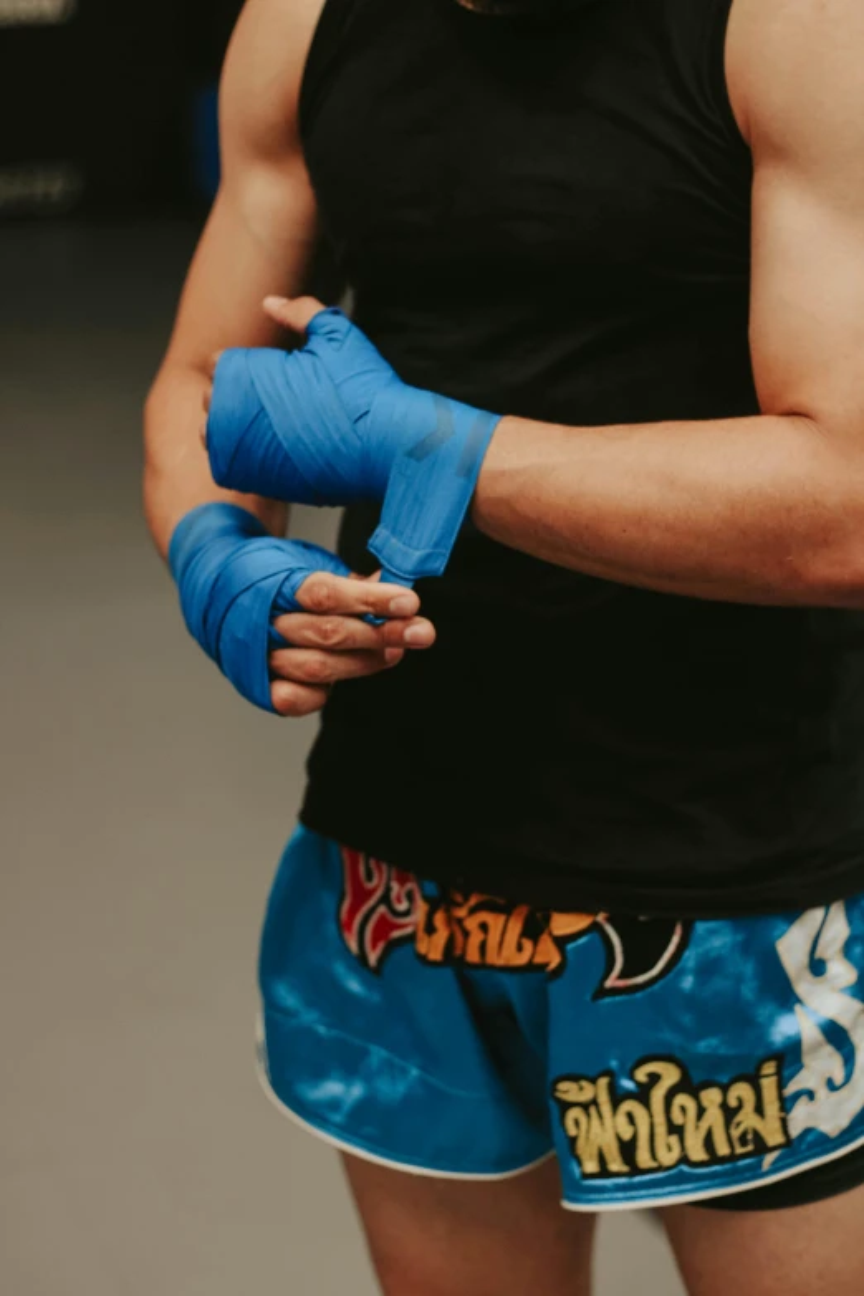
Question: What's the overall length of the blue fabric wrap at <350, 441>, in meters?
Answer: ~0.17 m.

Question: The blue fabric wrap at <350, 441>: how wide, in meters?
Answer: ~0.09 m.

